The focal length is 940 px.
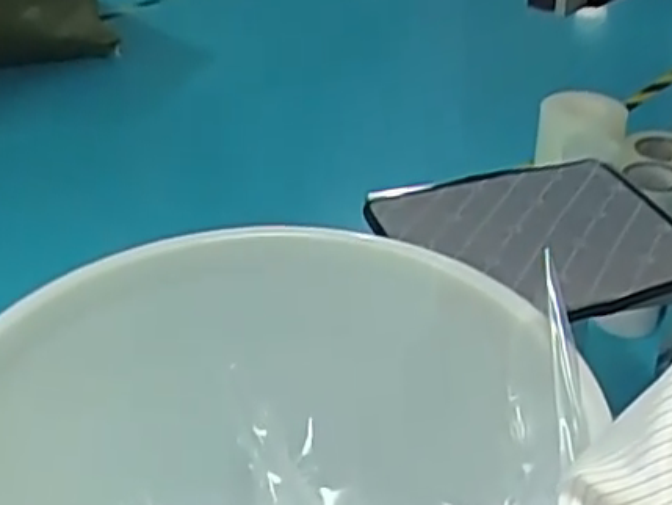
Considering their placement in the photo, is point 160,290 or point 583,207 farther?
point 583,207

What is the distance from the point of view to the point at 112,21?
7.124 ft

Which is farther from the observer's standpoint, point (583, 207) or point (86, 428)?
point (583, 207)

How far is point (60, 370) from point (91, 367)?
0.03 metres

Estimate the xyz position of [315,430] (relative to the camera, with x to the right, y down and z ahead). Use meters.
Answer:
(-0.021, 0.183, 0.972)

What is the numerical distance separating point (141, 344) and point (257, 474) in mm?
159

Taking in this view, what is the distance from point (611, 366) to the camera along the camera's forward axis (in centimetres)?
117.6

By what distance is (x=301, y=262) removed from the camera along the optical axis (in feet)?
2.79

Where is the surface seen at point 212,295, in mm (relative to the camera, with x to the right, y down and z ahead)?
(-111, 39, 856)

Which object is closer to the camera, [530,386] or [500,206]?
[530,386]

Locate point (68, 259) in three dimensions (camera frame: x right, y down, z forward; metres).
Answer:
(-0.740, 0.019, 2.637)

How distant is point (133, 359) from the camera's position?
86.4cm

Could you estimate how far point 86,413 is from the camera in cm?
84.7

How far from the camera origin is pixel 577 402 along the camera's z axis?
2.322ft

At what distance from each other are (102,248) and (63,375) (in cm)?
201.8

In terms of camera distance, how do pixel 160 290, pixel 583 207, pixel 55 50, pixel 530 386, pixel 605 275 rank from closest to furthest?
pixel 530 386, pixel 160 290, pixel 605 275, pixel 583 207, pixel 55 50

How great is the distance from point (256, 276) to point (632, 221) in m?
0.43

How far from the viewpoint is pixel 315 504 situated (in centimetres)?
77.9

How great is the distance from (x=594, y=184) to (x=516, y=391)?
0.40 m

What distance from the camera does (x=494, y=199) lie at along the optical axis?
1.05 meters

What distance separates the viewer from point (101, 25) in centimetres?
215.9

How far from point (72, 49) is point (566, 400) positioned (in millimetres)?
1685

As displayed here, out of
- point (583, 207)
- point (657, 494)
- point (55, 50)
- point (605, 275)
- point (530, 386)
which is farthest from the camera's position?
point (55, 50)
